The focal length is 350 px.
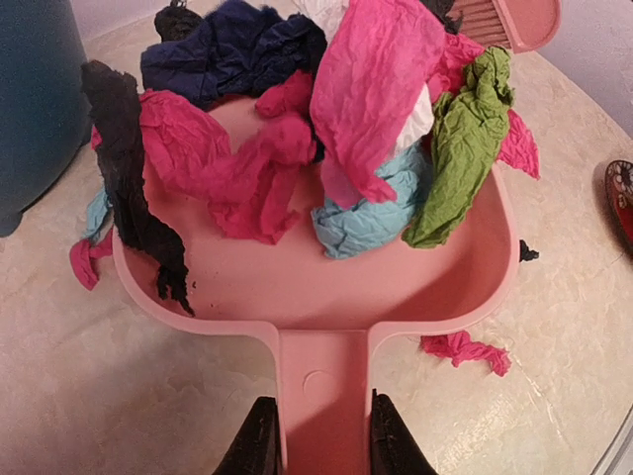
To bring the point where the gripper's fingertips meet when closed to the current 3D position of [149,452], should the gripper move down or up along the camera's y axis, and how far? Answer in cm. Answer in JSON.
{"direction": "down", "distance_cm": 7.5}

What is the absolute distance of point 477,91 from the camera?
111 mm

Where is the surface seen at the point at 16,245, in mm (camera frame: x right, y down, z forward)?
(-250, 6, 215)

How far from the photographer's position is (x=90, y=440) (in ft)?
0.520

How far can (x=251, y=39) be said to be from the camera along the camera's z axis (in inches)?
4.79

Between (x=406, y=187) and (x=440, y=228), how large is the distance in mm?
18

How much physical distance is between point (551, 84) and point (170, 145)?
0.499m

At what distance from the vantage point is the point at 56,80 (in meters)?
0.185

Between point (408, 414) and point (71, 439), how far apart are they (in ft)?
0.698

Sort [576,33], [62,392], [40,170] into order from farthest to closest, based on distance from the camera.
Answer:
[576,33] → [40,170] → [62,392]

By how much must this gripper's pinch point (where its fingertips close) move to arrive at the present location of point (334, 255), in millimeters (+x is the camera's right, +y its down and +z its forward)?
(5, -44, 37)

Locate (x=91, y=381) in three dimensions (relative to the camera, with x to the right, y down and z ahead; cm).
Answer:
(-14.4, 9.1, 17.7)

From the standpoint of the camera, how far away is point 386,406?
0.269 feet

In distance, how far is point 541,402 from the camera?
18.8cm

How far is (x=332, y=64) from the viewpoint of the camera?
93mm

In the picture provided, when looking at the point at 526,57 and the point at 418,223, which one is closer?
the point at 418,223

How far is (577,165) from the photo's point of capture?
0.304 meters

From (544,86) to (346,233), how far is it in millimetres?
442

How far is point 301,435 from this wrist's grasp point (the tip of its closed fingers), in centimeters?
1.7

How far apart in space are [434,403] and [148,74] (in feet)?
0.745

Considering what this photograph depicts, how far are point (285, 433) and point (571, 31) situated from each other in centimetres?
66.7

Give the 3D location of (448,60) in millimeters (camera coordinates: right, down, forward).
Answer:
(50, -67, 115)

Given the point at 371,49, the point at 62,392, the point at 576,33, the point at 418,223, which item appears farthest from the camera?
the point at 576,33

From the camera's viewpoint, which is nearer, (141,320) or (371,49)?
(371,49)

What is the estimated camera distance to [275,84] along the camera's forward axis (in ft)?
0.435

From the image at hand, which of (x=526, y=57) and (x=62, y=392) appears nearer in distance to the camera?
(x=62, y=392)

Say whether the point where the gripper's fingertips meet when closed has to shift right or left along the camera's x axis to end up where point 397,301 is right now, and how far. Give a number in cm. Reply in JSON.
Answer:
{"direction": "right", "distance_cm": 2.8}
